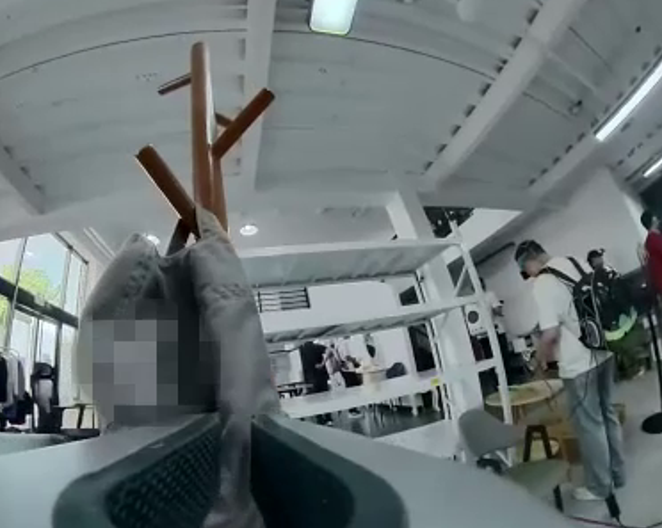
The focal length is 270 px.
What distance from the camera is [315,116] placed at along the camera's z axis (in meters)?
1.967

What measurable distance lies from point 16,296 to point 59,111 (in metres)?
4.077

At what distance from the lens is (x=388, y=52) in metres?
1.634

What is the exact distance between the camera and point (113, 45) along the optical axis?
946 millimetres

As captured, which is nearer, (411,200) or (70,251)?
(411,200)

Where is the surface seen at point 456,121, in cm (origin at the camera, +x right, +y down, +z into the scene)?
(120.0, -127.6, 238.8)

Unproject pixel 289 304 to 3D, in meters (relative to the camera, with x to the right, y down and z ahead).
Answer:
(-1.008, 1.017, 6.610)

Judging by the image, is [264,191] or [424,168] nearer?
[264,191]

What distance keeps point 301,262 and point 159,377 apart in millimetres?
1564

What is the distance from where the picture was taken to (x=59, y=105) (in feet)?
3.388

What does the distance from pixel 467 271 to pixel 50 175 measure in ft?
11.107

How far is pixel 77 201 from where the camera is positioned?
169.9 cm

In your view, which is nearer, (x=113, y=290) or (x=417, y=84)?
(x=113, y=290)

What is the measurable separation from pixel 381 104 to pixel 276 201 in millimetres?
1171

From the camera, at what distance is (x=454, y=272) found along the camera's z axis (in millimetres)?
4494

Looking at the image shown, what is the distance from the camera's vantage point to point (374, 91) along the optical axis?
6.255 feet

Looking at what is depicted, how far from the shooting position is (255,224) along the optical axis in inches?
139.49
